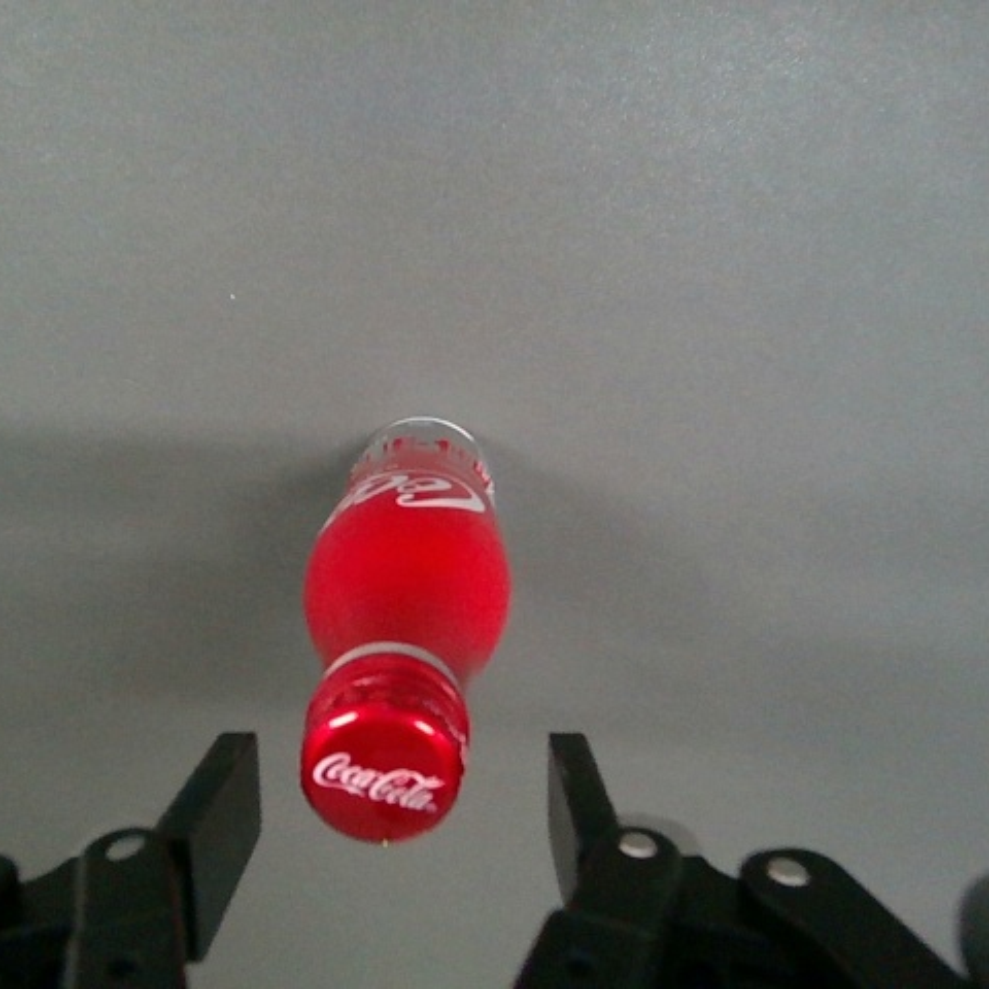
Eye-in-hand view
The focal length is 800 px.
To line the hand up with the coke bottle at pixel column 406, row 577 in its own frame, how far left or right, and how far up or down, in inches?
Move the gripper 0.1 in right and 1.4 in up.

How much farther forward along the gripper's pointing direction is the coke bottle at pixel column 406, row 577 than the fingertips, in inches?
Looks like 0.5 in.

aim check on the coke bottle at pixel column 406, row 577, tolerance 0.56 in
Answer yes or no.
No

